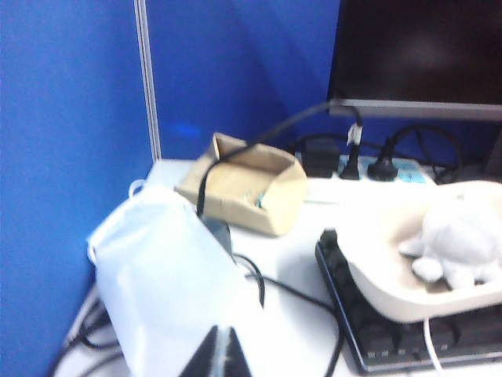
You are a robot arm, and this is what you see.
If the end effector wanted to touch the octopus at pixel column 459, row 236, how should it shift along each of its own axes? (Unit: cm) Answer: right: 15.9 cm; down: 8.2 cm; forward: 15.5 cm
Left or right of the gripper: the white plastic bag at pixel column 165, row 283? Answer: left
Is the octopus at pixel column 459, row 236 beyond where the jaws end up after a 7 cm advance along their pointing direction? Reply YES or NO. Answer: YES
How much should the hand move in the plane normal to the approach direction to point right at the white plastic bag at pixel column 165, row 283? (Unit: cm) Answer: left: 5.9 cm; down: 10.7 cm
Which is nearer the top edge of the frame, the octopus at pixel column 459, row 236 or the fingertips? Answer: the octopus at pixel column 459, row 236
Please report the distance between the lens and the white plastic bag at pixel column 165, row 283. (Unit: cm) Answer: 26.0 cm
